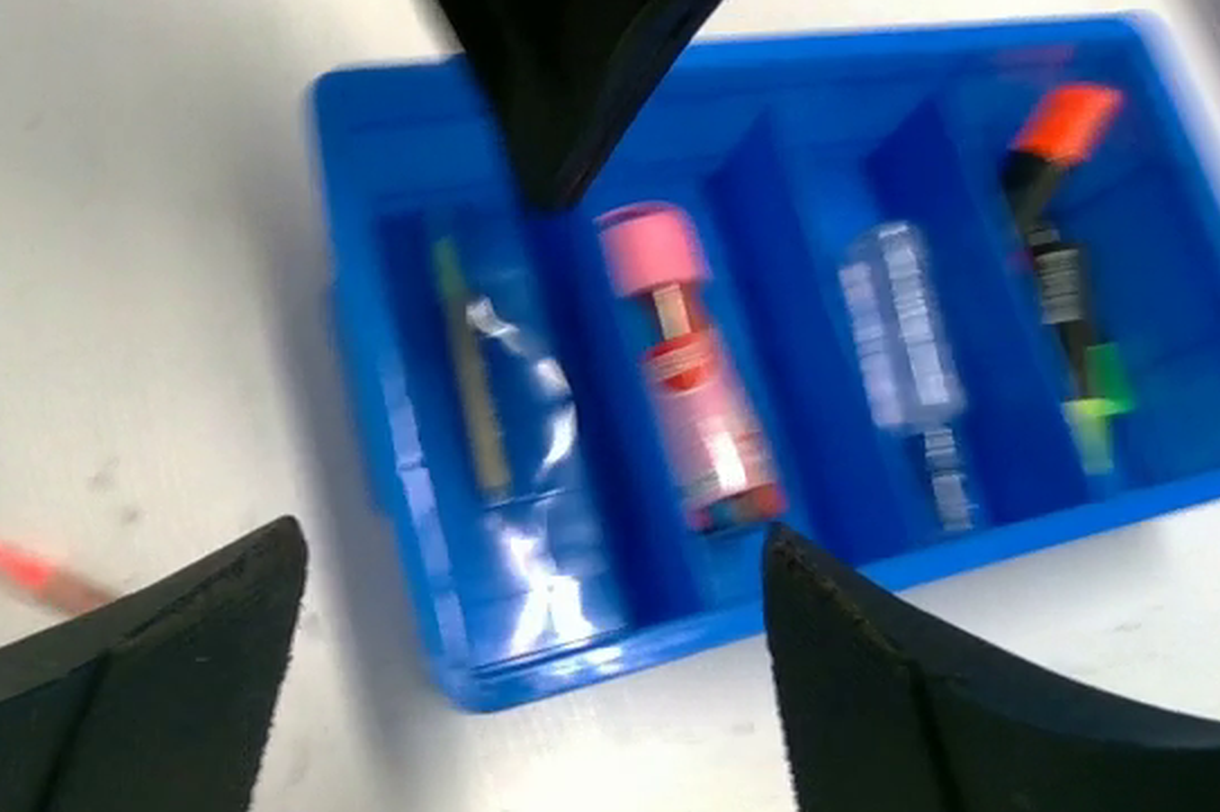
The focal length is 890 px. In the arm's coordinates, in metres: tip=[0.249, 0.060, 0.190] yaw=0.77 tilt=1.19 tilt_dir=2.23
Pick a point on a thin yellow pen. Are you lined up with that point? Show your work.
Thin yellow pen: pixel (471, 356)
Going straight down, the gripper lands at: (456, 602)
Gap right in the image ≈ 0.012 m
Gap up in the image ≈ 0.101 m
Image right, in the arm's axes = (cos(yaw), sin(yaw)) = (cos(0.77), sin(0.77)) = (0.718, 0.696)
Image up, in the arm's axes = (-sin(yaw), cos(yaw)) = (-0.696, 0.718)
Move = gap right × image right + gap up × image up = 0.012 × (0.718, 0.696) + 0.101 × (-0.696, 0.718) = (-0.062, 0.081) m
Goal = tip + move = (0.249, 0.060) + (-0.062, 0.081) = (0.187, 0.141) m
Length of the move = √((-0.062)² + 0.081²) = 0.102 m
Lined up (within 0.02 m)? 0.102 ≥ 0.02, so no
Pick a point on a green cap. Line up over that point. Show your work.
Green cap: pixel (1099, 374)
Going straight down, the gripper lands at: (456, 602)
Gap right in the image ≈ 0.285 m
Gap up in the image ≈ 0.112 m
Image right, in the arm's axes = (cos(yaw), sin(yaw)) = (cos(0.77), sin(0.77)) = (0.718, 0.696)
Image up, in the arm's axes = (-sin(yaw), cos(yaw)) = (-0.696, 0.718)
Move = gap right × image right + gap up × image up = 0.285 × (0.718, 0.696) + 0.112 × (-0.696, 0.718) = (0.127, 0.279) m
Goal = tip + move = (0.249, 0.060) + (0.127, 0.279) = (0.376, 0.339) m
Length of the move = √(0.127² + 0.279²) = 0.307 m
Lined up already (within 0.02 m)? 0.307 ≥ 0.02, so no
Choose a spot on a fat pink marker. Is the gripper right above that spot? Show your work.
Fat pink marker: pixel (680, 379)
Going straight down, the gripper lands at: (456, 602)
Gap right in the image ≈ 0.081 m
Gap up in the image ≈ 0.084 m
Image right, in the arm's axes = (cos(yaw), sin(yaw)) = (cos(0.77), sin(0.77)) = (0.718, 0.696)
Image up, in the arm's axes = (-sin(yaw), cos(yaw)) = (-0.696, 0.718)
Move = gap right × image right + gap up × image up = 0.081 × (0.718, 0.696) + 0.084 × (-0.696, 0.718) = (0.000, 0.117) m
Goal = tip + move = (0.249, 0.060) + (0.000, 0.117) = (0.249, 0.177) m
Length of the move = √(0.000² + 0.117²) = 0.117 m
Lined up (within 0.02 m)? 0.117 ≥ 0.02, so no
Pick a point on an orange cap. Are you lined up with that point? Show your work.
Orange cap: pixel (1063, 122)
Going straight down, the gripper lands at: (456, 602)
Gap right in the image ≈ 0.254 m
Gap up in the image ≈ 0.212 m
Image right, in the arm's axes = (cos(yaw), sin(yaw)) = (cos(0.77), sin(0.77)) = (0.718, 0.696)
Image up, in the arm's axes = (-sin(yaw), cos(yaw)) = (-0.696, 0.718)
Move = gap right × image right + gap up × image up = 0.254 × (0.718, 0.696) + 0.212 × (-0.696, 0.718) = (0.035, 0.329) m
Goal = tip + move = (0.249, 0.060) + (0.035, 0.329) = (0.284, 0.389) m
Length of the move = √(0.035² + 0.329²) = 0.331 m
Lined up (within 0.02 m)? 0.331 ≥ 0.02, so no
